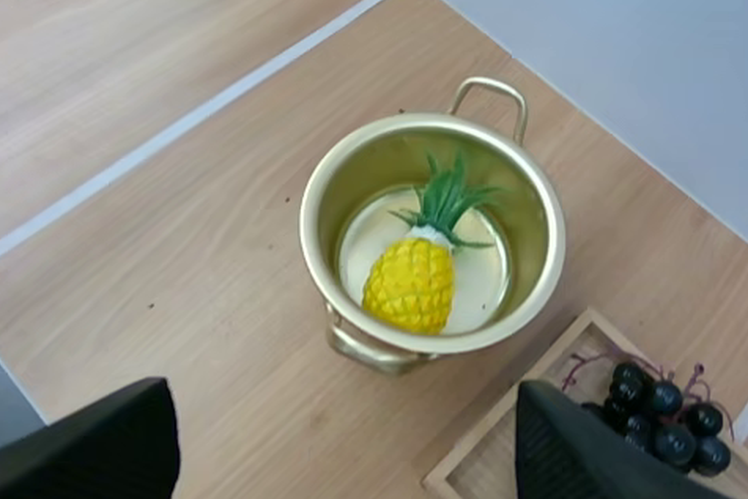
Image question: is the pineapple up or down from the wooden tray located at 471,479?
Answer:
Up.
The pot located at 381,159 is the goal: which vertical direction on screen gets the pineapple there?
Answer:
Up.
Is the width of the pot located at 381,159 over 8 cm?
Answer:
Yes.
